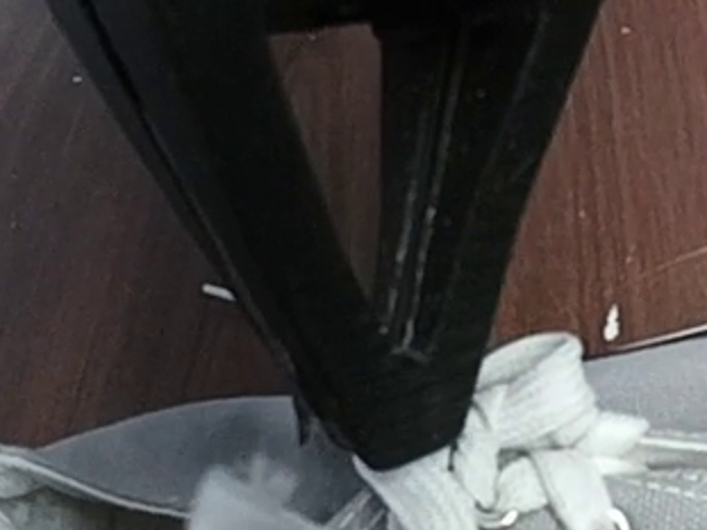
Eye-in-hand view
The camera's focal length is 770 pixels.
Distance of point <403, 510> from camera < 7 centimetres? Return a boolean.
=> false
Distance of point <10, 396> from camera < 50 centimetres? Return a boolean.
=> true
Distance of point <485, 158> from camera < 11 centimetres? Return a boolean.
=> true
